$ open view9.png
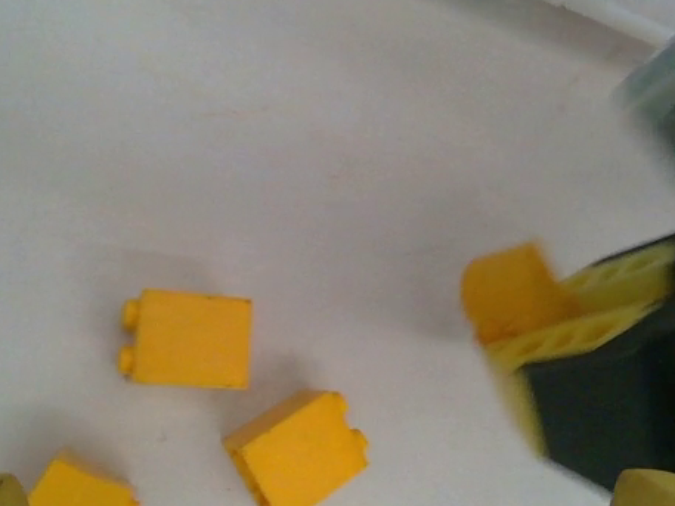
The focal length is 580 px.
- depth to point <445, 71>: 0.296 metres
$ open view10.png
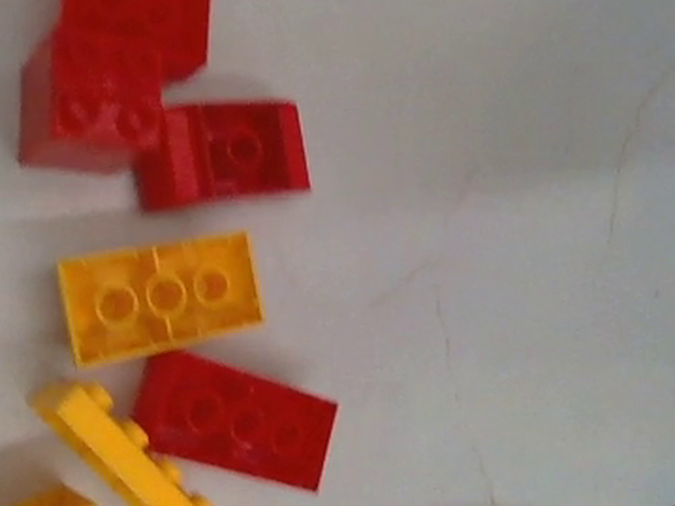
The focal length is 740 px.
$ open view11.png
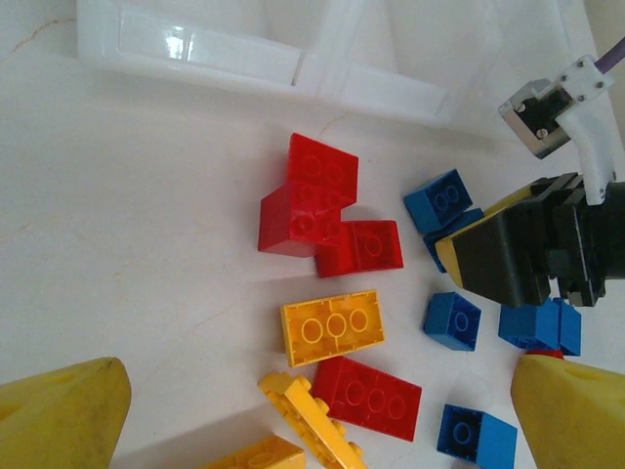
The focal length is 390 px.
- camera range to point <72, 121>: 0.183 metres
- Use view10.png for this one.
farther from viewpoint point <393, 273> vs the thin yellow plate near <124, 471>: point <393, 273>
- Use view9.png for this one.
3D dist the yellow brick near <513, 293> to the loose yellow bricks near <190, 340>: 0.111 metres
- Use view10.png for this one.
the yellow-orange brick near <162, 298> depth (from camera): 0.223 metres
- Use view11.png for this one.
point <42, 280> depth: 0.164 metres
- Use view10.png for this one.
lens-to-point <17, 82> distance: 0.222 metres
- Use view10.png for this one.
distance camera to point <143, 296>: 0.220 metres
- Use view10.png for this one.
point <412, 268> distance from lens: 0.312 metres
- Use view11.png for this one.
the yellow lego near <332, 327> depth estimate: 0.212 metres
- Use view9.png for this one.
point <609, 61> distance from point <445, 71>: 0.113 metres
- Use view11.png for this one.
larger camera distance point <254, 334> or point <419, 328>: point <419, 328>
